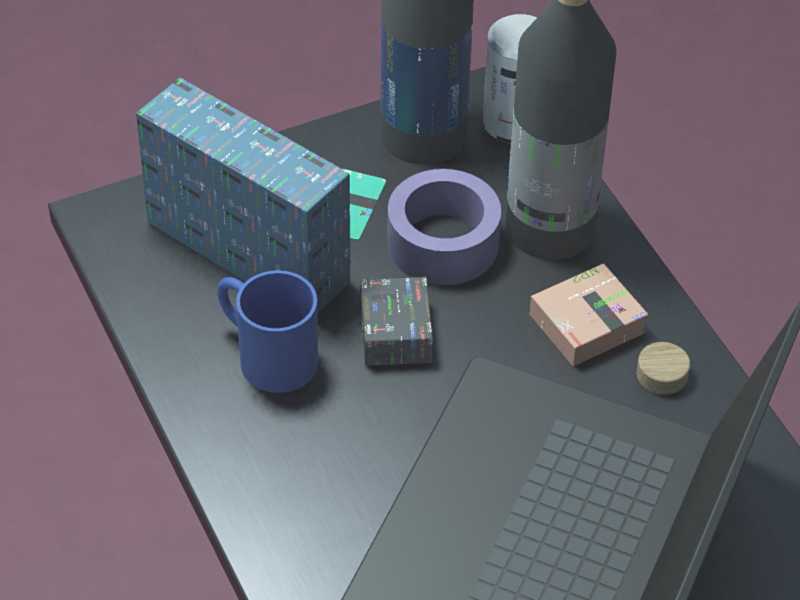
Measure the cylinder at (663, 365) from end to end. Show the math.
True size ≈ 4.9 cm
Edges: (659, 393), (667, 343)
Size in pixels = √((667 - 659)² + (393 - 343)²) = 51 px
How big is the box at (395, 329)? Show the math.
True size ≈ 8.2 cm
Edges: (394, 278), (397, 363)
Size in pixels = √((397 - 394)² + (363 - 278)²) = 85 px
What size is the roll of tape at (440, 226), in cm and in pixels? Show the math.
True size ≈ 10.5 cm
Edges: (388, 225), (499, 229)
Size in pixels = √((499 - 388)² + (229 - 225)²) = 111 px
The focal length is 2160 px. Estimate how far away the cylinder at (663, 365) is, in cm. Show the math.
Depth = focal length × true size / size in pixels = 2160 × 4.9 / 51 = 207.5 cm
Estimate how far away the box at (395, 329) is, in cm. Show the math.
Depth = focal length × true size / size in pixels = 2160 × 8.2 / 85 = 208.4 cm
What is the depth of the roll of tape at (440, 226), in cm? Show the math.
Depth = focal length × true size / size in pixels = 2160 × 10.5 / 111 = 204.3 cm
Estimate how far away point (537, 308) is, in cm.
200.8
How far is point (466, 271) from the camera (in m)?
2.046
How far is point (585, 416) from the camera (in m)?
1.936
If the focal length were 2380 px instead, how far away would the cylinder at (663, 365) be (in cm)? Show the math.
Depth = focal length × true size / size in pixels = 2380 × 4.9 / 51 = 228.7 cm
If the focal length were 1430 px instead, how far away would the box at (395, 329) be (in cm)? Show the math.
Depth = focal length × true size / size in pixels = 1430 × 8.2 / 85 = 138.0 cm
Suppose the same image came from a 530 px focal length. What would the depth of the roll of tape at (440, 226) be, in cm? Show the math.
Depth = focal length × true size / size in pixels = 530 × 10.5 / 111 = 50.1 cm
